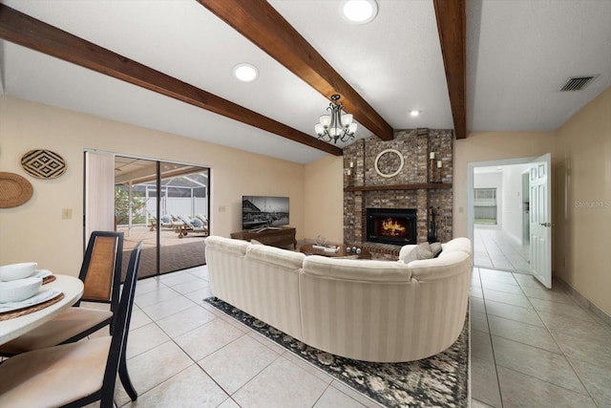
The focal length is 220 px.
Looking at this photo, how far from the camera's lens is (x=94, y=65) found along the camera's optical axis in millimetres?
2018

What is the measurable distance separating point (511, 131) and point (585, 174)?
1532mm

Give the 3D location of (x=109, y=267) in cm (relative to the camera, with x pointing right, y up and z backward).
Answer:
(-159, -51, -178)

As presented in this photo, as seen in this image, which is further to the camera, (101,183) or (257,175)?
(257,175)

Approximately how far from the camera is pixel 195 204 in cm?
820

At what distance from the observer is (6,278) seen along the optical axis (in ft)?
4.01

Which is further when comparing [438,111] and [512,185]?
[512,185]

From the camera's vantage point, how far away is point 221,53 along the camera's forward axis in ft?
7.43

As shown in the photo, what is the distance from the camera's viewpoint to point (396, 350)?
1.54 m

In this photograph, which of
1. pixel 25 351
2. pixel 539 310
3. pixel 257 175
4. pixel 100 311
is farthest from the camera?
pixel 257 175

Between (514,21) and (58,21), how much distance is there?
3.65 m

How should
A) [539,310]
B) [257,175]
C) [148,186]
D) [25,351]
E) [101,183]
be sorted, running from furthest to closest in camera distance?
[148,186] → [257,175] → [101,183] → [539,310] → [25,351]

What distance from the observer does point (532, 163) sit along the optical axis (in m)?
3.55

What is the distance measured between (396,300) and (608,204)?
2.71m

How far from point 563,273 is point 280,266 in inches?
165

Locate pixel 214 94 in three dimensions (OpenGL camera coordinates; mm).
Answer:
(-1230, 1481, -2965)

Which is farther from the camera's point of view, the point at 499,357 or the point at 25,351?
the point at 499,357

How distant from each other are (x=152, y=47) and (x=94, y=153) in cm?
194

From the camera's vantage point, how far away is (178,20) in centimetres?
186

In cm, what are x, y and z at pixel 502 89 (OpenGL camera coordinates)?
(236, 137, -263)

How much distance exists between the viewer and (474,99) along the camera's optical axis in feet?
9.86

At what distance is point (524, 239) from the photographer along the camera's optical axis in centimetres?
621

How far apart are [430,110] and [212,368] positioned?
4346 millimetres
